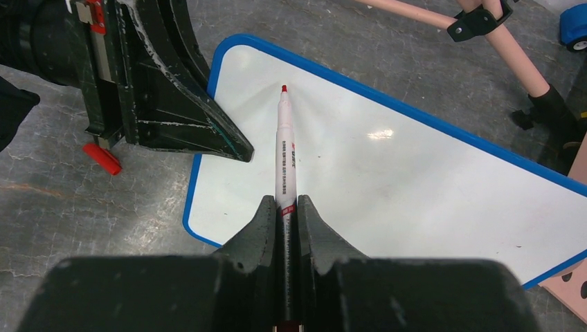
So which is further, the surface at (101, 42) or the surface at (426, 84)?
a: the surface at (101, 42)
b: the surface at (426, 84)
Answer: b: the surface at (426, 84)
distance the surface at (551, 164) and the surface at (118, 204)
a: 53.4 cm
b: 24.5 cm
Answer: a: 53.4 cm
What distance is the surface at (551, 164) from the camera at?
a: 39.0 cm
b: 19.9 cm
Answer: a: 39.0 cm
From where this photo was taken, how far away is the surface at (122, 73)?
a: 10.2 cm
b: 17.0 cm
c: 28.4 cm
Answer: b: 17.0 cm
